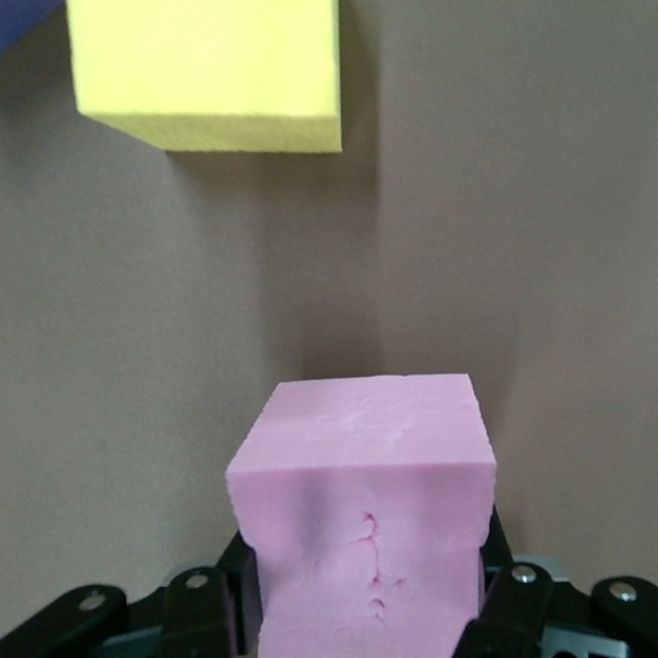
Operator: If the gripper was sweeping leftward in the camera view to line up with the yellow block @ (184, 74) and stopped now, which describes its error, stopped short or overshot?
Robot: stopped short
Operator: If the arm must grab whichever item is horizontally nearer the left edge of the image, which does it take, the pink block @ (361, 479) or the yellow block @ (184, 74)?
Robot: the yellow block
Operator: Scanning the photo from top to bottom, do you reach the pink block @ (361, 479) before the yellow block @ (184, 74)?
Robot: no
